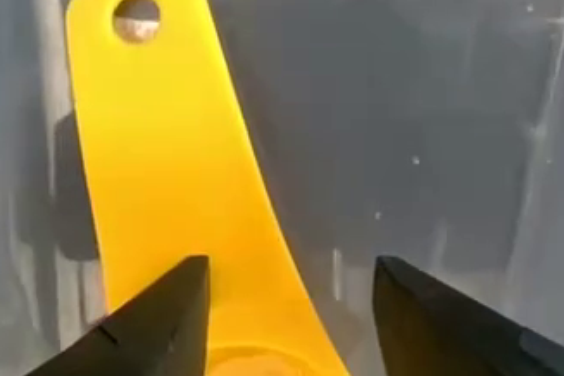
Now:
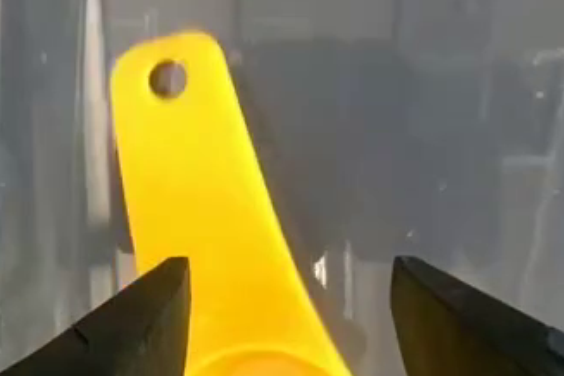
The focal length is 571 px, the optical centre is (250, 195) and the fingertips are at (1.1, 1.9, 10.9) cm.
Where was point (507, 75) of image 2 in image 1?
[500, 41]
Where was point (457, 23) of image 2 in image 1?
out of view
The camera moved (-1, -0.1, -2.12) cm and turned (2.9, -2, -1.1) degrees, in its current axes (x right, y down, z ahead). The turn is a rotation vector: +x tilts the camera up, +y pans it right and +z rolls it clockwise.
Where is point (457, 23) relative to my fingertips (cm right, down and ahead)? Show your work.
In image 1: out of view, so can't triangulate
Estimated depth ~ 13.1 cm
Right of the camera = (x - centre x) * depth / focal length = (457 - 250) * 13.1 / 571 = 4.7 cm
Down from the camera = (y - centre y) * depth / focal length = (23 - 195) * 13.1 / 571 = -3.9 cm
Offset = (right, down, depth) - fingertips = (4.7, -3.9, 13.1) - (1.1, 1.9, 10.9) = (3.6, -5.8, 2.2) cm
Between the fingers? no
